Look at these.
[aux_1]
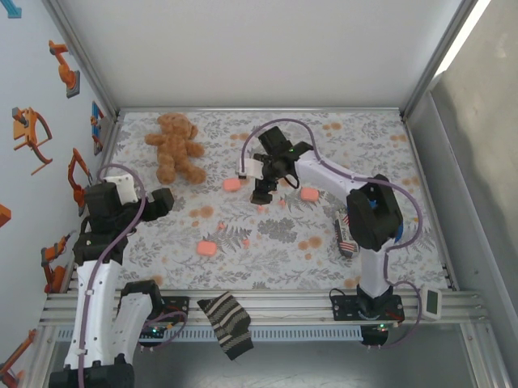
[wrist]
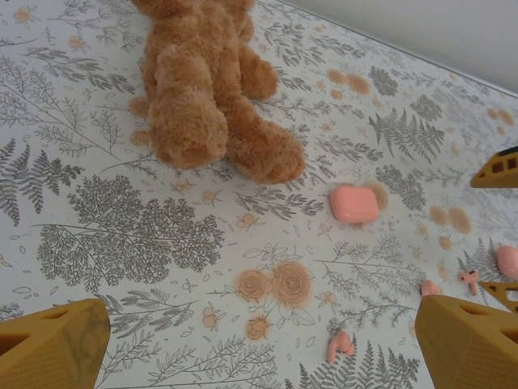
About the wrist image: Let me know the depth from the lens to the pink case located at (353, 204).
36.9 centimetres
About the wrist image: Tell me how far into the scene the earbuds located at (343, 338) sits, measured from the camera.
30.6 centimetres
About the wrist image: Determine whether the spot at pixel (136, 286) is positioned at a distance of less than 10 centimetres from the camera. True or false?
False
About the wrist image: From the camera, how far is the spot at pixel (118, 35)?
37.5 centimetres
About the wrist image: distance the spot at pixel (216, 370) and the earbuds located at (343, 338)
12.4 centimetres
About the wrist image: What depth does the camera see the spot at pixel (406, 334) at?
34.6 centimetres
